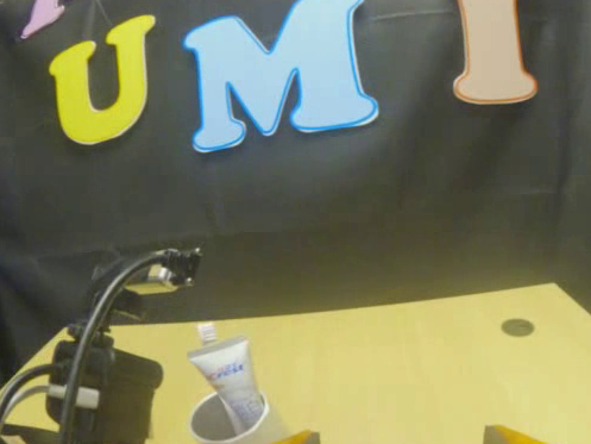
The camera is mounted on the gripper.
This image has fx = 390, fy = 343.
is point column 538, row 158 further away than 30 cm from cam

Yes

Kindly provide the distance between point column 571, row 111 and point column 420, row 37. Measure in centimeters. Round it.

29

distance from camera to point column 420, row 37 (centimeters)? Round it.

55

From where this photo was taken, how far away is point column 299, row 223 (centimeters)? Round it.

69

depth of point column 284, row 332
Measure in centimeters. Round it.

62

